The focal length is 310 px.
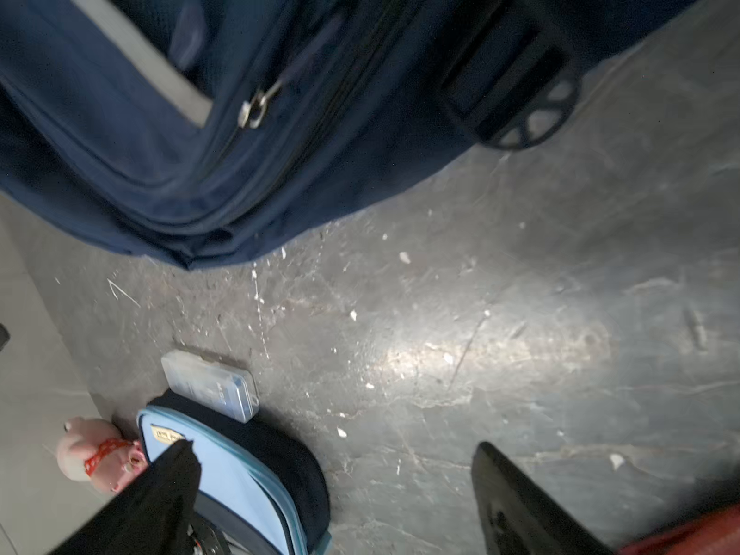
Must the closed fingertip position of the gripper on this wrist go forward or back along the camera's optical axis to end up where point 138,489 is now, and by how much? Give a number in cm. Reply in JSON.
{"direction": "back", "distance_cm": 2.7}

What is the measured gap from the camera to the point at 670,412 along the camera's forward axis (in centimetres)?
13.9

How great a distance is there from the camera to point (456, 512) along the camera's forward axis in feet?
0.687

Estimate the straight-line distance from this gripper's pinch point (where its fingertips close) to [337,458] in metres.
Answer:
0.180

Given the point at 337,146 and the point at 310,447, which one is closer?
the point at 337,146

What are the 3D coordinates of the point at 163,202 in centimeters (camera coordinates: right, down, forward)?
(-10.2, -3.4, 14.2)

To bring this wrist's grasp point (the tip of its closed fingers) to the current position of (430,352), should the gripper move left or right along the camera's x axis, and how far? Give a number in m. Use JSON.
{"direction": "right", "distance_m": 0.044}

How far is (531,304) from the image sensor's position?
148mm

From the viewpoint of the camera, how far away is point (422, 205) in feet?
0.509

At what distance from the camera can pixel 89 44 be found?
4.08 inches

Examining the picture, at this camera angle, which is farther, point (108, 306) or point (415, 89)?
point (108, 306)

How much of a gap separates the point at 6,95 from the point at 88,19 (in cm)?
11.5

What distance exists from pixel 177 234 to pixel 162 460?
113 millimetres

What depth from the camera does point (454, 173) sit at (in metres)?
0.144

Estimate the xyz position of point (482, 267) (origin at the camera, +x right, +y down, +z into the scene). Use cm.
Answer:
(5.2, -0.5, 15.2)

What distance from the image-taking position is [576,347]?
5.75 inches

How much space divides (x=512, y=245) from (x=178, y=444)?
143 mm

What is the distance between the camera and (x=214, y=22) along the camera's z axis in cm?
9.3

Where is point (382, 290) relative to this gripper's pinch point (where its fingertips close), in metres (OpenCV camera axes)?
(0.018, -0.043, 0.087)

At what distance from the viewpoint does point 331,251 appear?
0.187m

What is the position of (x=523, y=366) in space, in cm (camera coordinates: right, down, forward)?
(7.3, 4.0, 15.9)

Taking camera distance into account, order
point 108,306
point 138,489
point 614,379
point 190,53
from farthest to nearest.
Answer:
point 108,306
point 614,379
point 190,53
point 138,489

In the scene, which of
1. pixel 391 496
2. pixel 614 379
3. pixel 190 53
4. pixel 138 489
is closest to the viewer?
pixel 138 489

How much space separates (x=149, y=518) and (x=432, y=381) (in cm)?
14.8

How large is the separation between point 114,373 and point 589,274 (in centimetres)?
60.2

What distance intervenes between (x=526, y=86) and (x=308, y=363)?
19.9 cm
